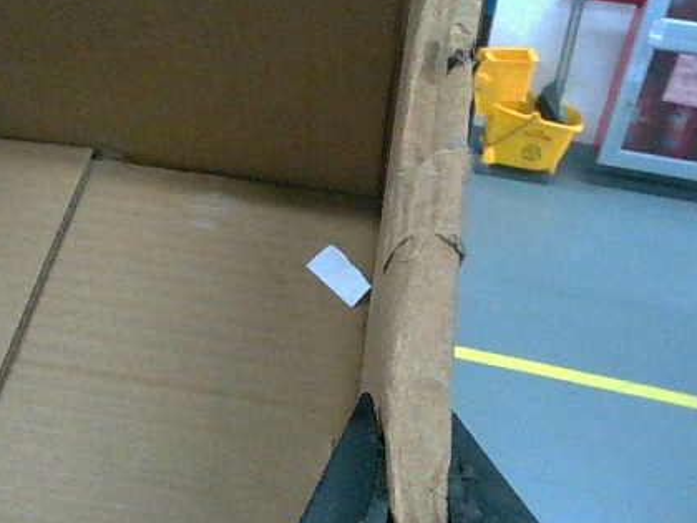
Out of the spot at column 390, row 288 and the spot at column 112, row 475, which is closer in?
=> the spot at column 390, row 288
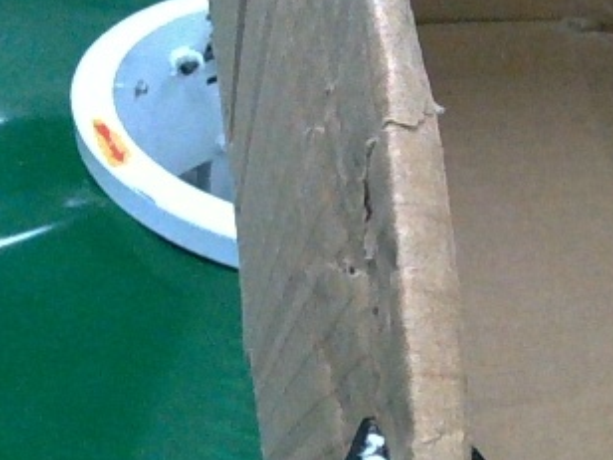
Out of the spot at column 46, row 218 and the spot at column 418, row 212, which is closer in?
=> the spot at column 418, row 212
